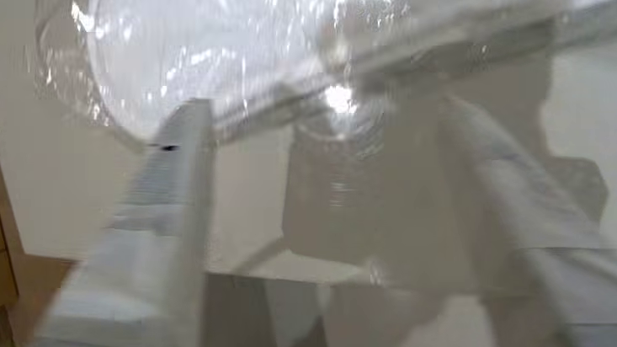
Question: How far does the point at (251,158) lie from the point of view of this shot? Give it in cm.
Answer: Roughly 25.2 centimeters from the viewpoint.

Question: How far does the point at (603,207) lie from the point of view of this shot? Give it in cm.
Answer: Roughly 18.3 centimeters from the viewpoint.

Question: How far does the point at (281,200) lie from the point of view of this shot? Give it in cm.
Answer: Roughly 25.1 centimeters from the viewpoint.

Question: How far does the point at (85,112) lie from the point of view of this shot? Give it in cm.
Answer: Roughly 29.5 centimeters from the viewpoint.

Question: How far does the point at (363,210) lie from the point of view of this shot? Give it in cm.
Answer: Roughly 23.3 centimeters from the viewpoint.

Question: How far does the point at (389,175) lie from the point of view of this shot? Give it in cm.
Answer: Roughly 22.5 centimeters from the viewpoint.

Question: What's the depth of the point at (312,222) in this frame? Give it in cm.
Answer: The depth is 24.6 centimeters.

